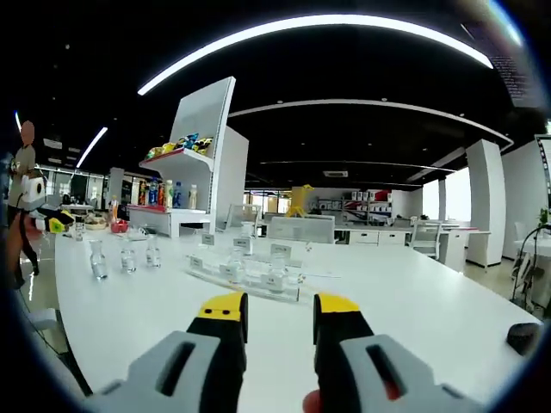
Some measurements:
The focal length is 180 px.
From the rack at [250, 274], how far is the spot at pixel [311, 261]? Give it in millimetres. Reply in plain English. Going straight from the rack at [250, 274] to the spot at pixel [311, 261] covers 361 mm.
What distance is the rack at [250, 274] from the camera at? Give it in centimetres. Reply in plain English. Along the camera's viewing axis, the rack at [250, 274] is 40.1 cm out.
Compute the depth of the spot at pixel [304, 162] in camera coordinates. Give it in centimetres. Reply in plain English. The spot at pixel [304, 162] sits 545.2 cm from the camera.
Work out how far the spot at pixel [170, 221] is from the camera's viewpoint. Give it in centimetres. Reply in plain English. The distance between the lens and the spot at pixel [170, 221] is 90.1 cm.
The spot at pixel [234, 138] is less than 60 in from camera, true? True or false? false
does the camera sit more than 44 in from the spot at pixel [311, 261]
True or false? false
